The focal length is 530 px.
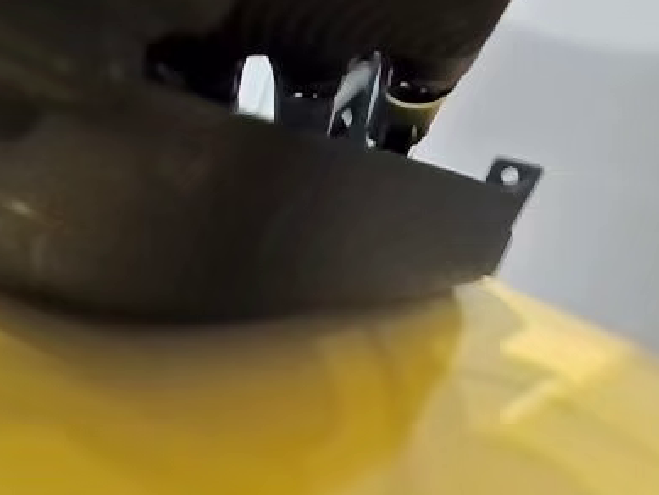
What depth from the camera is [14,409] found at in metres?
0.076

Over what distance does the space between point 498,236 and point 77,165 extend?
139 millimetres

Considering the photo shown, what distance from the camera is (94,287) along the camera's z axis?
79mm

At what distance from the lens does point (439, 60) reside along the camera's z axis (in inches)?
3.11

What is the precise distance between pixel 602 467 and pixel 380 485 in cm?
5.6

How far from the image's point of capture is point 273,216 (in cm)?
8.4

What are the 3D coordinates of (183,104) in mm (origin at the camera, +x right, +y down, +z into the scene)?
(-18, -17, 67)

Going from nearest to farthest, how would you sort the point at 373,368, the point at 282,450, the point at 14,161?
1. the point at 14,161
2. the point at 282,450
3. the point at 373,368

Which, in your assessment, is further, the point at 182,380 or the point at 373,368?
the point at 373,368

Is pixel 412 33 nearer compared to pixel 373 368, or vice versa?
pixel 412 33

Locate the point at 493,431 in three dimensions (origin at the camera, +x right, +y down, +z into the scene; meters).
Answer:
(0.034, 0.038, 0.112)

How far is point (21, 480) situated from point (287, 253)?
5.4 centimetres

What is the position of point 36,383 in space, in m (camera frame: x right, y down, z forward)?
(-0.048, 0.022, 0.081)

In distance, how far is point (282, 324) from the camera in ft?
0.413

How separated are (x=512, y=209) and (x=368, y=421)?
9.8cm

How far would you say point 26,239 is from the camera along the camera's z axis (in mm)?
71

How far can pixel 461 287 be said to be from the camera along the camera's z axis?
0.508 ft

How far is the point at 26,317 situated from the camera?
91 millimetres

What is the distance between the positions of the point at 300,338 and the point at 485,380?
4.3cm

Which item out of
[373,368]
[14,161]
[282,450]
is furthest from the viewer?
[373,368]

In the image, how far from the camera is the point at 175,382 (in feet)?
0.299

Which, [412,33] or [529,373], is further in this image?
[529,373]

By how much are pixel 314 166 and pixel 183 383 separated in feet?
0.145
